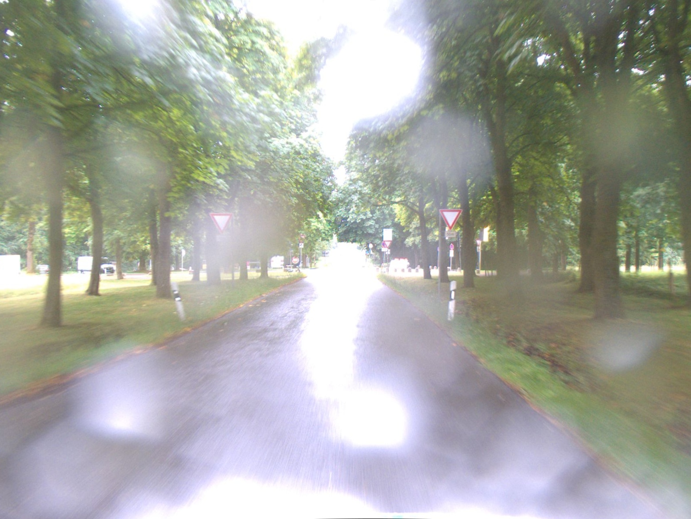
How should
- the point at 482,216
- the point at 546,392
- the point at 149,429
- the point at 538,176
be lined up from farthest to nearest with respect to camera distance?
the point at 482,216 → the point at 538,176 → the point at 546,392 → the point at 149,429

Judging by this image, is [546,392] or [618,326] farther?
[618,326]

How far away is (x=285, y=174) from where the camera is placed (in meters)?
38.6

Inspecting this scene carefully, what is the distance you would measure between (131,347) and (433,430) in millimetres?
7540

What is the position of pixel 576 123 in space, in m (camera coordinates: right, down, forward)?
(7.80, -4.36, 23.26)

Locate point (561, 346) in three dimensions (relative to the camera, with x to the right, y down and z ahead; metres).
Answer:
(4.33, 1.65, 13.86)

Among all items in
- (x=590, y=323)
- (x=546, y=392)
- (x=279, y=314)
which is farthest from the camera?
(x=279, y=314)

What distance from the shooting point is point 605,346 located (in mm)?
12786

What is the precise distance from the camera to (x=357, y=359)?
10445mm

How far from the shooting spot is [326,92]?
1869 cm

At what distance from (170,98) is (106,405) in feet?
35.0

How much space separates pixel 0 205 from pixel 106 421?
74.6 feet

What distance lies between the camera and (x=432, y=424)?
21.1 feet

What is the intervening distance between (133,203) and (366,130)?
1501 cm

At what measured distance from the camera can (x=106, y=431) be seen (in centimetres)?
646

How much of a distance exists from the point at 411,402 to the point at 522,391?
1873 millimetres

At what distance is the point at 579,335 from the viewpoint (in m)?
14.2

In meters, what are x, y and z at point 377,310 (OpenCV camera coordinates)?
(0.88, 1.34, 19.09)

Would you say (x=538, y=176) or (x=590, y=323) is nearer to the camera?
(x=590, y=323)

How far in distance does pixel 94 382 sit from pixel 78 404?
1461 millimetres

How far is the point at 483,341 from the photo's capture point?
479 inches

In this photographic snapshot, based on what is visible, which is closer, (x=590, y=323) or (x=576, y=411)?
(x=576, y=411)

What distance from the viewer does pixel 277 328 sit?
14834 mm
